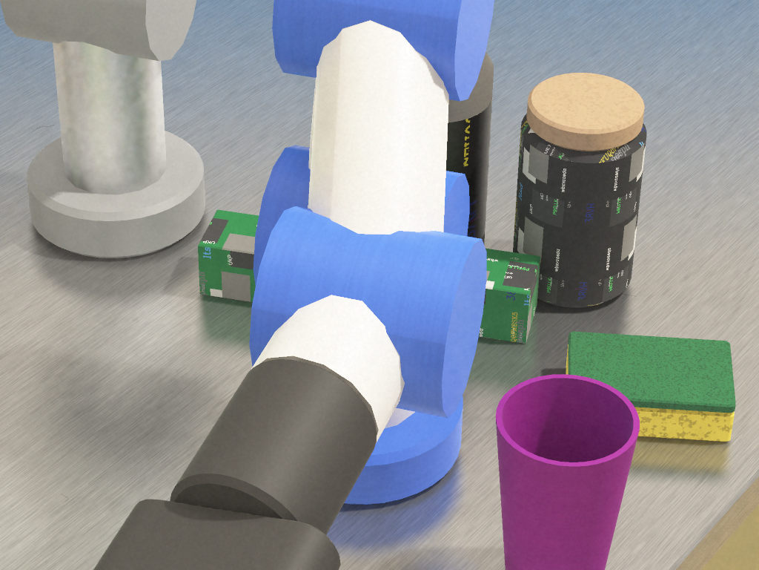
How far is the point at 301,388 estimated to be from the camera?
89.2cm

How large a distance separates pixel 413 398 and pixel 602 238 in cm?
31.1

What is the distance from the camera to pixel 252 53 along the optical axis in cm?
150.6

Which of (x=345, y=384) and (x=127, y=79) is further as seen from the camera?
(x=127, y=79)

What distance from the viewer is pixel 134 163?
4.198ft

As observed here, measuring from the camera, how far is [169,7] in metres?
1.223

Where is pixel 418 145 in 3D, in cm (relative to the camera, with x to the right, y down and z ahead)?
(1.9, -6.6, 97.4)

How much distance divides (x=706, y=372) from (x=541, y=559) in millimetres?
198

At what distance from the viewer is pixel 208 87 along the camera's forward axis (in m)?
1.465

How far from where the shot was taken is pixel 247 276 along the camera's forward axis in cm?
124.5

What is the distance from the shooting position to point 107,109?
4.106ft

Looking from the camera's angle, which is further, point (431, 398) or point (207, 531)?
point (431, 398)

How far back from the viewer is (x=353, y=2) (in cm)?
98.8

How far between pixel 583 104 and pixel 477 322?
0.828 feet

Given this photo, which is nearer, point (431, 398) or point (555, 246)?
point (431, 398)

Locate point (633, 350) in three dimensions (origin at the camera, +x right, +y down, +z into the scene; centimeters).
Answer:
(14.6, 3.8, 117.8)

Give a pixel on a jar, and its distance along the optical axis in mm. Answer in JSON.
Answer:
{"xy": [580, 186], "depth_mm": 1198}

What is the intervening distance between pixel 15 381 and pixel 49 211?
0.454 ft
